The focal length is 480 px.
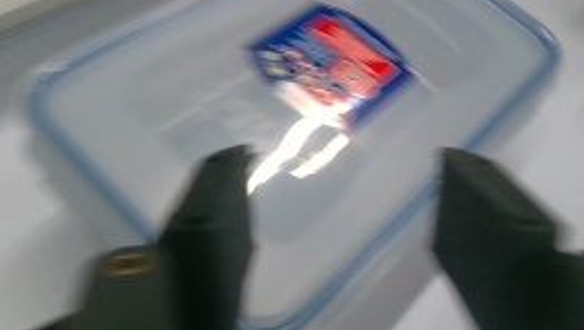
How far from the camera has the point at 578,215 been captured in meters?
0.246

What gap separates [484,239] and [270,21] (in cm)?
12.7

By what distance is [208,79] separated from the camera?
16.9 centimetres

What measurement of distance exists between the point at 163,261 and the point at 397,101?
0.392ft

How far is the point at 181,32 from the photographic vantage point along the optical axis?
0.179m

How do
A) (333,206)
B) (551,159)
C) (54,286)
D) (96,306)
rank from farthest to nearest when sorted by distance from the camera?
(551,159)
(54,286)
(333,206)
(96,306)

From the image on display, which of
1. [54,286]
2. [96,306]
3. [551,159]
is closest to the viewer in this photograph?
[96,306]

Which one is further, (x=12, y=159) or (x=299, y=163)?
(x=12, y=159)

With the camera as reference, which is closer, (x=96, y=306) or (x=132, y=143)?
(x=96, y=306)

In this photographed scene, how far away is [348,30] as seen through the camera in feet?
0.620

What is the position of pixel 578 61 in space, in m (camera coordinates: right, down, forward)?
(0.187, -0.068, 0.312)

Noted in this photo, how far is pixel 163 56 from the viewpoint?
17.2 centimetres

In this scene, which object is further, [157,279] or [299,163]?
[299,163]

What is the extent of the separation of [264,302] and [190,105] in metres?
0.070

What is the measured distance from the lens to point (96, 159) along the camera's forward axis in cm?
15.0

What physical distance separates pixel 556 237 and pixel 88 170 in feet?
0.414

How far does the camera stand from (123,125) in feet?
0.516

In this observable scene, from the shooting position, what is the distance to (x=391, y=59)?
18.4 cm

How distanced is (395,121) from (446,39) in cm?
5.2

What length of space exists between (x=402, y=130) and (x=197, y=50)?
0.254 feet

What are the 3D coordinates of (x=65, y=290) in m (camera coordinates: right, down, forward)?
(-0.088, 0.049, 0.188)

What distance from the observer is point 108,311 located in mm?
66

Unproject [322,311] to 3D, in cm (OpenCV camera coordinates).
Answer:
(0.9, 4.2, 13.5)
